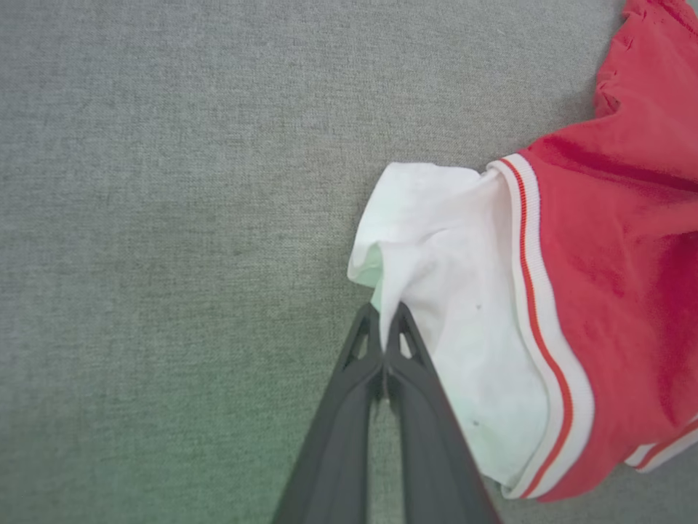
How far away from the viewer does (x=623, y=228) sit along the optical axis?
0.151 m

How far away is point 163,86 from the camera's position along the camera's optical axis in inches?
5.83

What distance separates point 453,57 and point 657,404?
0.180m

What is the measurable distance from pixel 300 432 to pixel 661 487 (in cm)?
16.4

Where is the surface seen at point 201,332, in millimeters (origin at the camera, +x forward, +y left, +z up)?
(126, 49, -24)

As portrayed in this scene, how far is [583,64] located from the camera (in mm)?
180

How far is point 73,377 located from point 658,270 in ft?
0.789

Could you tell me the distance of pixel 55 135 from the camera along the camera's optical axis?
0.137 meters

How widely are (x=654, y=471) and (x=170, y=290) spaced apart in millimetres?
216

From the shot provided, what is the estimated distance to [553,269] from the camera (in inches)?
5.56

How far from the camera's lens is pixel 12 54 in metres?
0.148

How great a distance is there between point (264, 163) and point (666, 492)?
228 millimetres

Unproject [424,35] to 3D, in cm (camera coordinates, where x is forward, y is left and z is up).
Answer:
(17.1, -3.7, 11.4)

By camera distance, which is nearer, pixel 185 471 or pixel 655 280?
pixel 185 471

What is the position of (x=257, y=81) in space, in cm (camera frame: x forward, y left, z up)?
(15.3, 3.9, 7.7)

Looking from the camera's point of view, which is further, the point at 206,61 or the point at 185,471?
the point at 206,61

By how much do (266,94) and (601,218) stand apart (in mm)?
158

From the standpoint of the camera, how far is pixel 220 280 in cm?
13.0

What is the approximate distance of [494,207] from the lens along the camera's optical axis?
14.3 cm

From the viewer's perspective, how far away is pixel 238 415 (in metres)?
0.122
